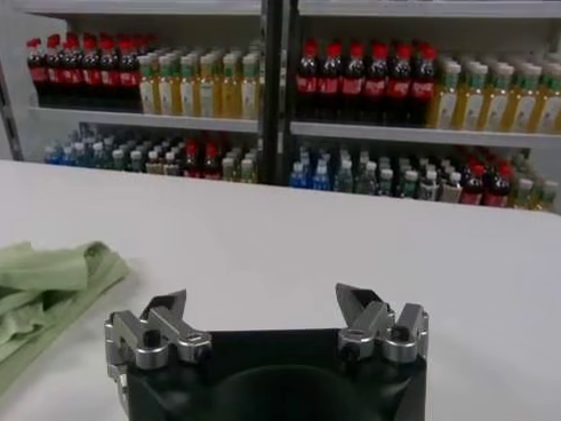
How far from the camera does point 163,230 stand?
0.478 meters

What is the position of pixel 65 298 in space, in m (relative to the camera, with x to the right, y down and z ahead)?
(-0.211, 0.086, 0.352)

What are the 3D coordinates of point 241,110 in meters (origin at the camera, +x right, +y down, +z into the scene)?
(-0.136, -0.343, 1.295)

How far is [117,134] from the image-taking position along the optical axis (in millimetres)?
1575

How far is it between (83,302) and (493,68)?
4.211ft

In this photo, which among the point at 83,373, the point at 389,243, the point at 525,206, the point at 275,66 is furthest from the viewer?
the point at 525,206

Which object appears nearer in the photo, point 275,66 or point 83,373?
point 83,373

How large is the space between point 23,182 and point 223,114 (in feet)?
2.689

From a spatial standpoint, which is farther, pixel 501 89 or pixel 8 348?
pixel 501 89

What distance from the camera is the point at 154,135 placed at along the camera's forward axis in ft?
5.231

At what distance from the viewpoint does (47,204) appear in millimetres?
523

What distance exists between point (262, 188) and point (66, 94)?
1.142 metres

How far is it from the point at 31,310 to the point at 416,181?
3.996 ft

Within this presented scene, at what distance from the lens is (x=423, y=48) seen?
1212mm

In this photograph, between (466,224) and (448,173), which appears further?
(448,173)

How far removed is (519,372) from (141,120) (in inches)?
50.71

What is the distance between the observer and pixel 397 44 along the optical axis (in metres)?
1.236

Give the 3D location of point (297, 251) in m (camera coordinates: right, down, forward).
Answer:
(0.019, 0.048, 0.452)

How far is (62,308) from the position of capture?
1.119 feet

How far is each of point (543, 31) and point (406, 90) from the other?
2.018 feet

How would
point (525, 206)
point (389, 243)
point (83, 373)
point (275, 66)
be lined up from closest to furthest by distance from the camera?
point (83, 373) → point (389, 243) → point (275, 66) → point (525, 206)

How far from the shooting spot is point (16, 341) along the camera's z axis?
307 mm

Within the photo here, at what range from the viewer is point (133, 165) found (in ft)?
4.615
